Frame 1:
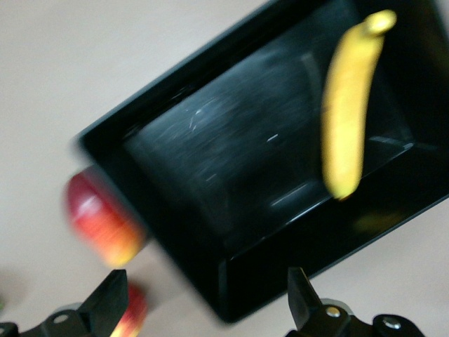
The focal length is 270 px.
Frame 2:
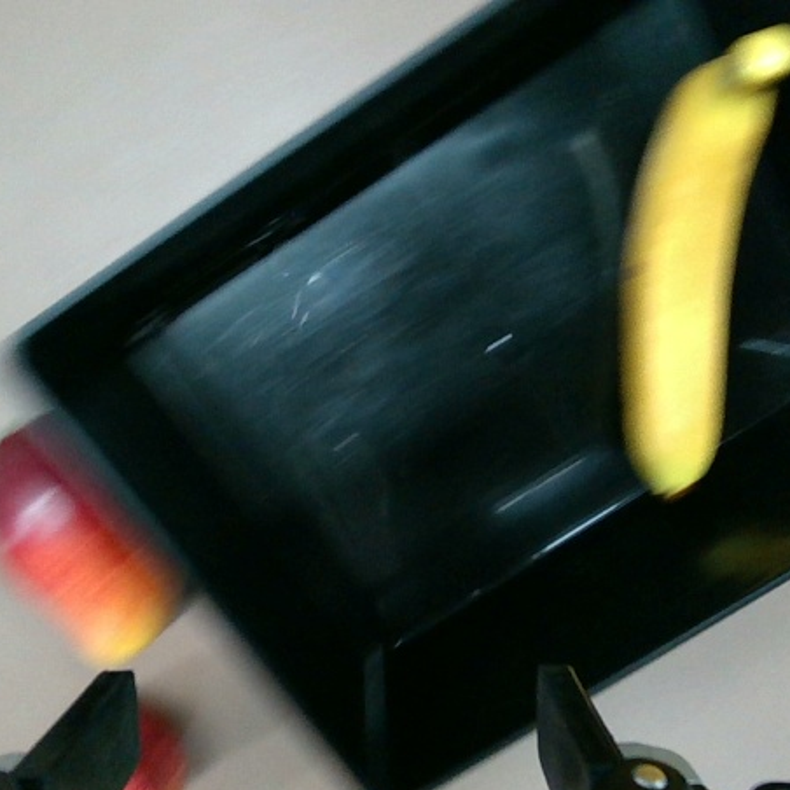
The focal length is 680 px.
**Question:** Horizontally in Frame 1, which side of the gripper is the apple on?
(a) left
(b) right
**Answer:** (a) left

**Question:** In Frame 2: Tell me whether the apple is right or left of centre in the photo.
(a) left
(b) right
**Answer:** (a) left

